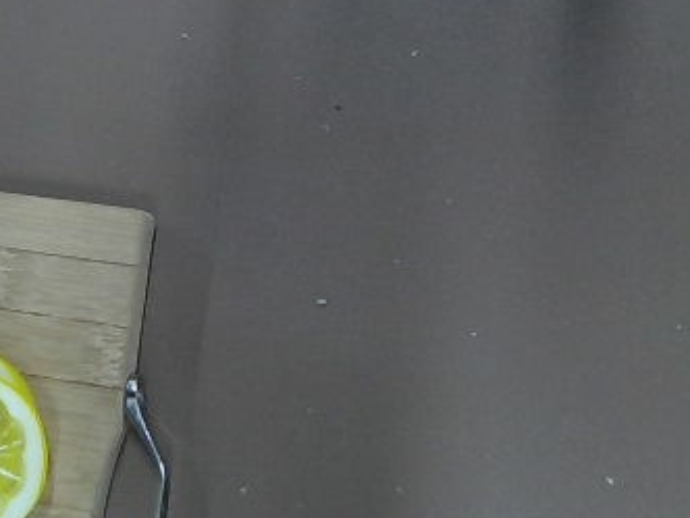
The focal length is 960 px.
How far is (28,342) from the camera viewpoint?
0.343 meters

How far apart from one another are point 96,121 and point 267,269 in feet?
0.284

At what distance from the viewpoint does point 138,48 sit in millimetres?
360

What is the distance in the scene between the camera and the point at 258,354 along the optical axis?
1.158 feet

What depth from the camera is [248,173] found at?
0.356m

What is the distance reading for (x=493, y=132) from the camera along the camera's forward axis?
1.150ft

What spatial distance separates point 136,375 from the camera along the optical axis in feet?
1.161

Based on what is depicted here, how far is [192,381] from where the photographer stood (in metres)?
0.354

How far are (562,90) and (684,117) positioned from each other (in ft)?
0.140

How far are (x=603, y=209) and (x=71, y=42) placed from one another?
206 mm

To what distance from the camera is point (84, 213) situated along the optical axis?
34.6cm

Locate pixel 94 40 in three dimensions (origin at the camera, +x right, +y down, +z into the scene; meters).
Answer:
(-0.096, -0.083, 0.361)

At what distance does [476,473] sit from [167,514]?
0.376 ft

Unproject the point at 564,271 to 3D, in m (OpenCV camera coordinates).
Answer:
(0.077, 0.004, 0.347)

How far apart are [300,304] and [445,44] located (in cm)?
10.8

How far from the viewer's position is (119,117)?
35.9 centimetres

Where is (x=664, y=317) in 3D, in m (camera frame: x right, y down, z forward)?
(0.110, 0.020, 0.344)

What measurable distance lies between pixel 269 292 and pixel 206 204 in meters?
0.040

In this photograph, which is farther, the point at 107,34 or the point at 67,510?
the point at 107,34
